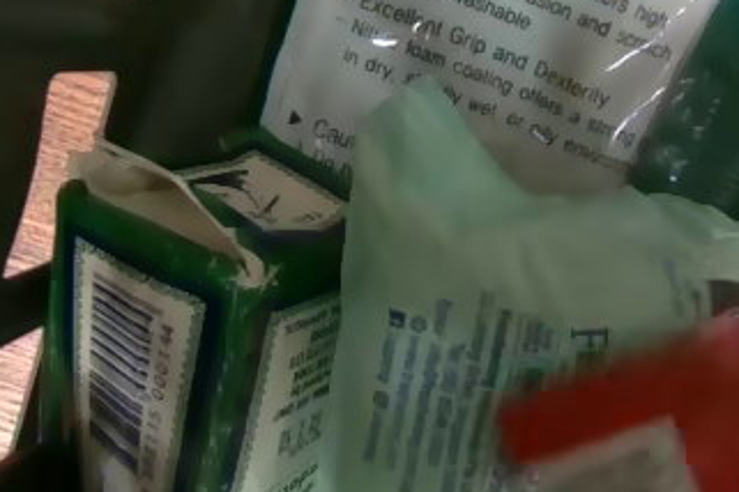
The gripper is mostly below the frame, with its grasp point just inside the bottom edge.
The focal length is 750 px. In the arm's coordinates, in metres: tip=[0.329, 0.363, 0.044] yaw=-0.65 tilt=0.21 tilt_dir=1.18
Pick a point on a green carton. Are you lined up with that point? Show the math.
Green carton: at (166, 412)
Spot straight below the gripper: (460, 481)
Error right in the image ≈ -0.027 m
Error up in the image ≈ 0.019 m
Image right, in the arm's axes = (cos(yaw), sin(yaw)) = (cos(-0.65), sin(-0.65)) = (0.796, -0.605)
Image up, in the arm's axes = (-sin(yaw), cos(yaw)) = (0.605, 0.796)
Move = error right * image right + error up * image up = -0.027 * (0.796, -0.605) + 0.019 * (0.605, 0.796) = (-0.010, 0.031) m
Goal = tip + move = (0.329, 0.363) + (-0.010, 0.031) = (0.319, 0.394) m
Distance to move = sqrt((-0.010)^2 + 0.031^2) = 0.033 m
Lined up (within 0.02 m)? 0.033 >= 0.02, so no
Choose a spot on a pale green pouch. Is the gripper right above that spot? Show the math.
Pale green pouch: at (489, 300)
Spot straight below the gripper: (460, 481)
Error right in the image ≈ 0.003 m
Error up in the image ≈ 0.030 m
Image right, in the arm's axes = (cos(yaw), sin(yaw)) = (cos(-0.65), sin(-0.65)) = (0.796, -0.605)
Image up, in the arm's axes = (-sin(yaw), cos(yaw)) = (0.605, 0.796)
Move = error right * image right + error up * image up = 0.003 * (0.796, -0.605) + 0.030 * (0.605, 0.796) = (0.021, 0.022) m
Goal = tip + move = (0.329, 0.363) + (0.021, 0.022) = (0.350, 0.385) m
Distance to move = sqrt(0.021^2 + 0.022^2) = 0.030 m
Lined up (within 0.02 m)? 0.030 >= 0.02, so no
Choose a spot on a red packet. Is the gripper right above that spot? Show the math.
Red packet: at (707, 470)
Spot straight below the gripper: (460, 481)
Error right in the image ≈ 0.024 m
Error up in the image ≈ 0.015 m
Image right, in the arm's axes = (cos(yaw), sin(yaw)) = (cos(-0.65), sin(-0.65)) = (0.796, -0.605)
Image up, in the arm's axes = (-sin(yaw), cos(yaw)) = (0.605, 0.796)
Move = error right * image right + error up * image up = 0.024 * (0.796, -0.605) + 0.015 * (0.605, 0.796) = (0.028, -0.003) m
Goal = tip + move = (0.329, 0.363) + (0.028, -0.003) = (0.357, 0.360) m
Distance to move = sqrt(0.028^2 + (-0.003)^2) = 0.028 m
Lined up (within 0.02 m)? 0.028 >= 0.02, so no
